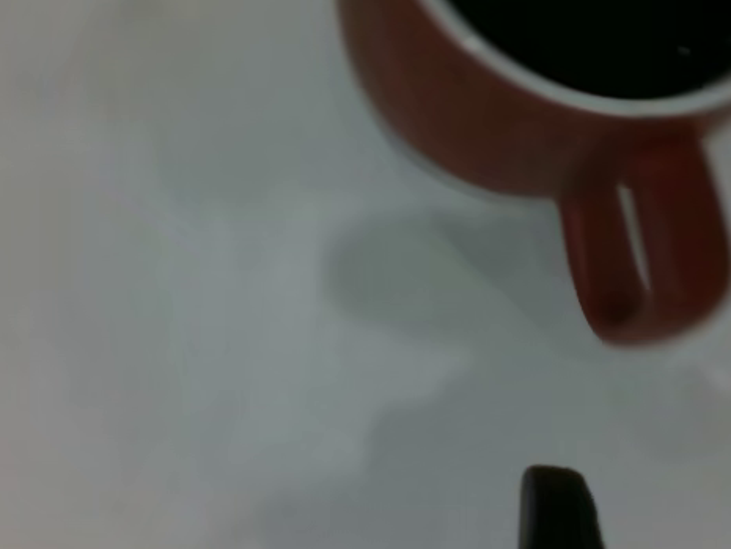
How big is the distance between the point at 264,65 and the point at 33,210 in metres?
0.07

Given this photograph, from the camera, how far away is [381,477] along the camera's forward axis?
9.85 inches

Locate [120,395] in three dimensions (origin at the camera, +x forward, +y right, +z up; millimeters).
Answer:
(247, -62, -31)

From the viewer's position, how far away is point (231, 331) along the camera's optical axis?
0.816ft

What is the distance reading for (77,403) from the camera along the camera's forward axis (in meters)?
0.25

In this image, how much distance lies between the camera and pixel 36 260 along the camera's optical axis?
0.25 meters

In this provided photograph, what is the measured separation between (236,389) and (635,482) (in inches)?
4.27

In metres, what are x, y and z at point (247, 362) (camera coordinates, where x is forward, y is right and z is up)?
(0.249, -0.031, -0.023)

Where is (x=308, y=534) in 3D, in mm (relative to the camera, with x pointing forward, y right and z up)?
(249, -15, -67)

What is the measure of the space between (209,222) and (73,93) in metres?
0.05

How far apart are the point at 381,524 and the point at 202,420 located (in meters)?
0.05

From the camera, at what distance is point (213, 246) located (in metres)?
0.25

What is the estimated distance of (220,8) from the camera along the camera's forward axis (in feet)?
0.82

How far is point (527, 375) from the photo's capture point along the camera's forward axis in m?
0.25

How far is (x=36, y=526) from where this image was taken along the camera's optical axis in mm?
245

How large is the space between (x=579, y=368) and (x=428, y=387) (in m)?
0.04

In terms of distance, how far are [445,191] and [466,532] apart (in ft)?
0.30

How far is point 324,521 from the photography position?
249mm
